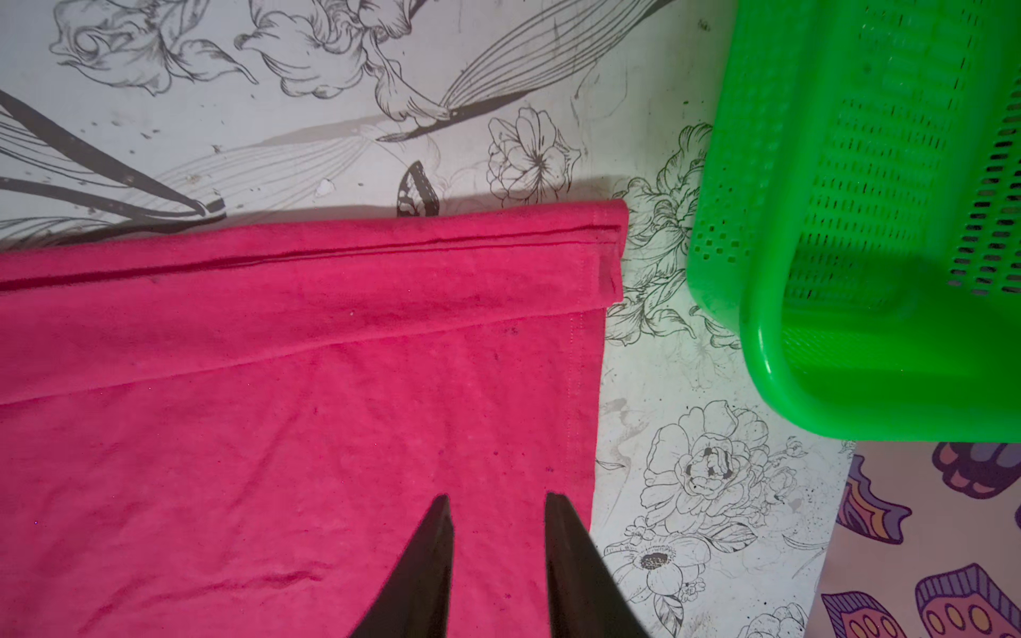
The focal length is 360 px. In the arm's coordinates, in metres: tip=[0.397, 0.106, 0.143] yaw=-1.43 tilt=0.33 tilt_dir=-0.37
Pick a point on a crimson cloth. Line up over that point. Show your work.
Crimson cloth: at (257, 384)
Where the gripper would land: (469, 361)
Offset right in the picture: about -0.122 m
Offset up in the picture: about -0.007 m
Picture right, in the arm's axes = (cos(yaw), sin(yaw)) = (cos(-1.43), sin(-1.43)) = (0.140, -0.990)
Picture up, in the arm's axes = (-sin(yaw), cos(yaw)) = (0.990, 0.140)
Move = offset right * picture right + offset up * picture up = -0.122 * (0.140, -0.990) + (-0.007) * (0.990, 0.140) = (-0.024, 0.120) m
Goal = tip + move = (0.397, 0.106) + (-0.024, 0.120) = (0.373, 0.226) m
Distance to move = sqrt((-0.024)^2 + 0.120^2) = 0.122 m
Lined up before moving (within 0.02 m)? 0.122 >= 0.02, so no
